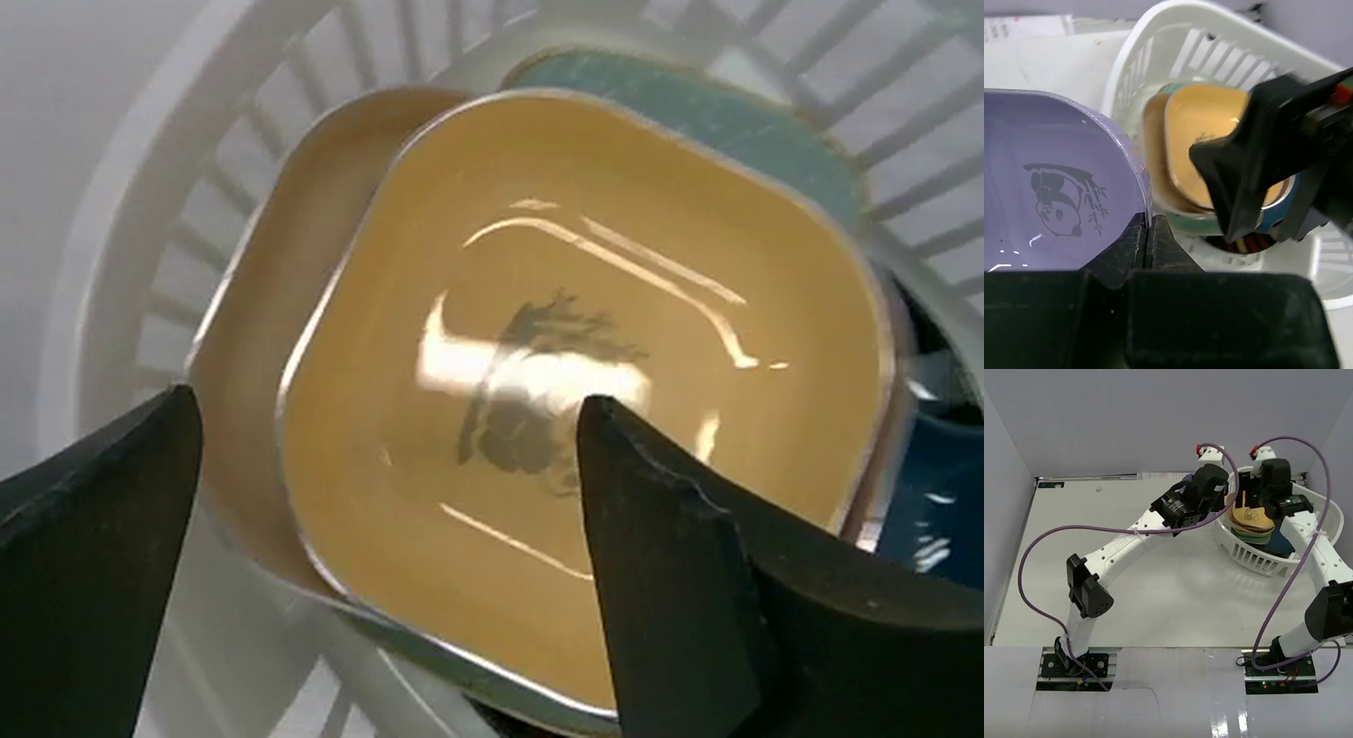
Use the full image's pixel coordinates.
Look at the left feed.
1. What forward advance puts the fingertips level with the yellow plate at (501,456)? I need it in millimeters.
The yellow plate at (501,456) is 47 mm ahead.
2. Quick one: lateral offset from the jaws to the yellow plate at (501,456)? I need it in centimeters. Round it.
3 cm to the right, more or less.
